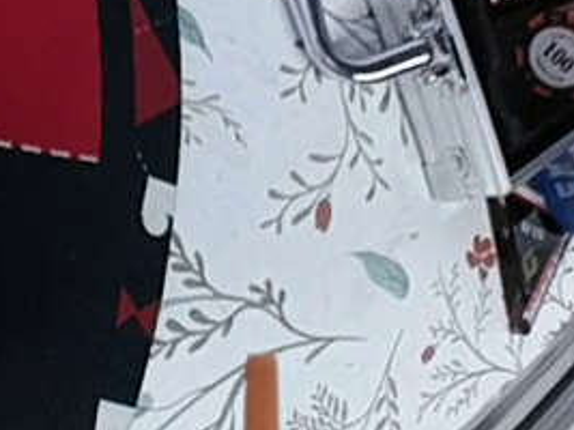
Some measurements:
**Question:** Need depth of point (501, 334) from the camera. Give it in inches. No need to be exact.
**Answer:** 11 in

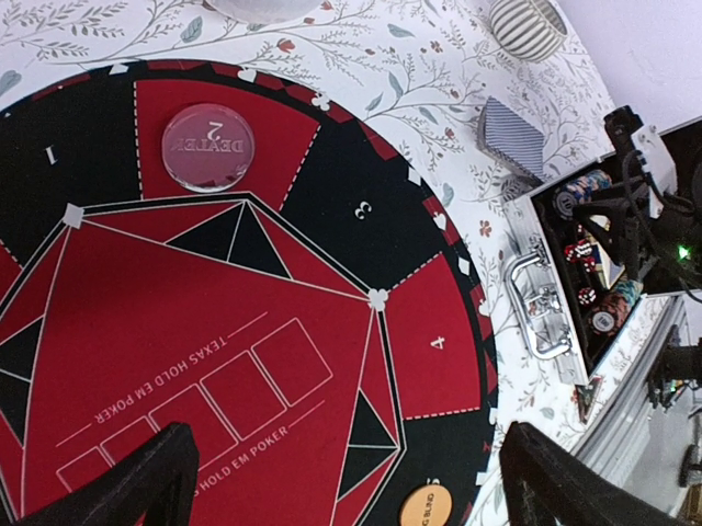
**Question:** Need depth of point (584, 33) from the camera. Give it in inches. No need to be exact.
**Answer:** 24 in

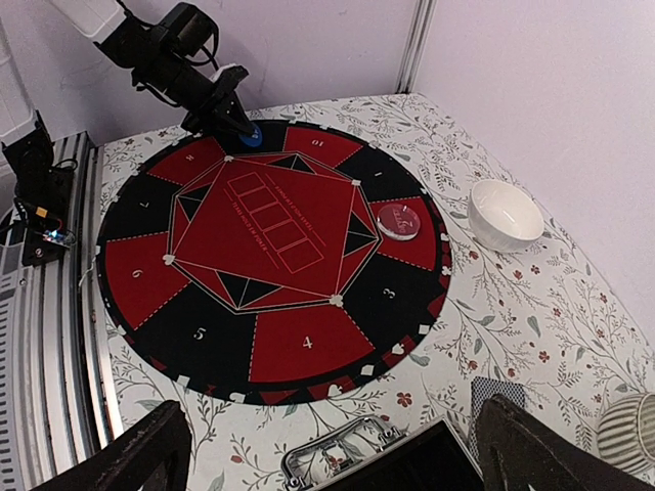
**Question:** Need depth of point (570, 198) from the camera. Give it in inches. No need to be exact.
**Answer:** 20 in

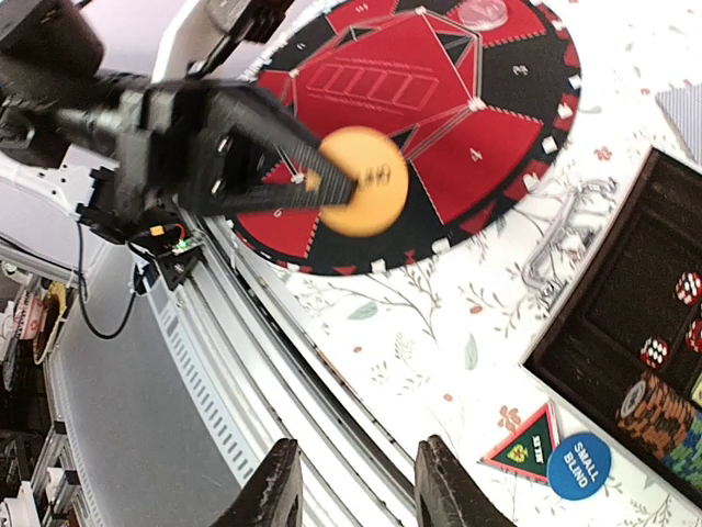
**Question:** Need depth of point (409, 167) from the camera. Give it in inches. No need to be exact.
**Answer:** 14 in

